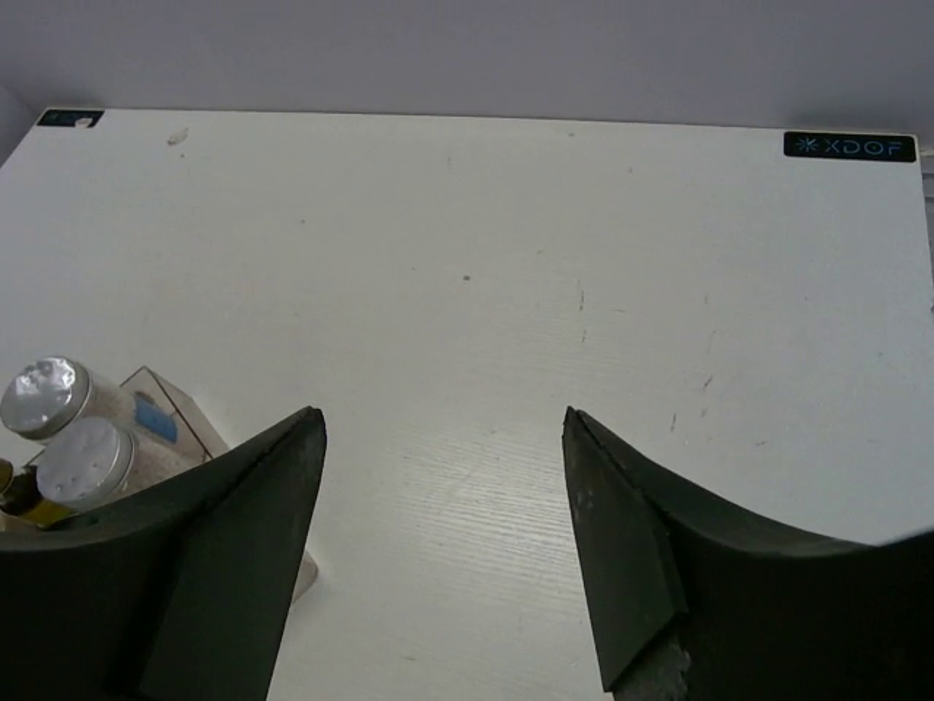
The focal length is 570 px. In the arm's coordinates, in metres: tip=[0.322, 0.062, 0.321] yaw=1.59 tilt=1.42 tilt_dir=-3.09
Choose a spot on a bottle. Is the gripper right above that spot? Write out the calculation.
Bottle: at (21, 500)
Where the gripper would land: (541, 595)
Gap right in the image ≈ -0.348 m
Gap up in the image ≈ 0.049 m
Image right, in the arm's axes = (cos(yaw), sin(yaw)) = (cos(1.59), sin(1.59)) = (-0.019, 1.000)
Image up, in the arm's axes = (-sin(yaw), cos(yaw)) = (-1.000, -0.019)
Move = gap right * image right + gap up * image up = -0.348 * (-0.019, 1.000) + 0.049 * (-1.000, -0.019) = (-0.042, -0.349) m
New position = tip + move = (0.322, 0.062) + (-0.042, -0.349) = (0.280, -0.287) m
Distance to move = sqrt((-0.042)^2 + (-0.349)^2) = 0.352 m
Lined up (within 0.02 m)? 0.352 >= 0.02, so no
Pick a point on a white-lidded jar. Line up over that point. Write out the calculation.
White-lidded jar: at (95, 463)
Where the gripper would land: (541, 595)
Gap right in the image ≈ -0.259 m
Gap up in the image ≈ 0.057 m
Image right, in the arm's axes = (cos(yaw), sin(yaw)) = (cos(1.59), sin(1.59)) = (-0.019, 1.000)
Image up, in the arm's axes = (-sin(yaw), cos(yaw)) = (-1.000, -0.019)
Move = gap right * image right + gap up * image up = -0.259 * (-0.019, 1.000) + 0.057 * (-1.000, -0.019) = (-0.052, -0.260) m
New position = tip + move = (0.322, 0.062) + (-0.052, -0.260) = (0.270, -0.198) m
Distance to move = sqrt((-0.052)^2 + (-0.260)^2) = 0.265 m
Already lined up (within 0.02 m)? 0.265 >= 0.02, so no
